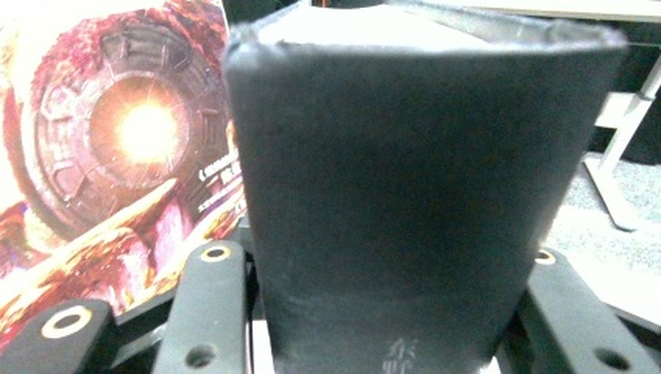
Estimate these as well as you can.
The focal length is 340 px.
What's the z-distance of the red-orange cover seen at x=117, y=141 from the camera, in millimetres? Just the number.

152

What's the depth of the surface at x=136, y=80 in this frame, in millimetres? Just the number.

154

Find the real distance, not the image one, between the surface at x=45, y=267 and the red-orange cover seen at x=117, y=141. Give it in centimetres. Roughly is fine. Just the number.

6

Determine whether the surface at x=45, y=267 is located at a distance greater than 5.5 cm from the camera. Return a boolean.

true

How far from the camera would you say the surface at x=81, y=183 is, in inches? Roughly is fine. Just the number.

6

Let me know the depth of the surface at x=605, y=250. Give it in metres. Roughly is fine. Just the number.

1.20

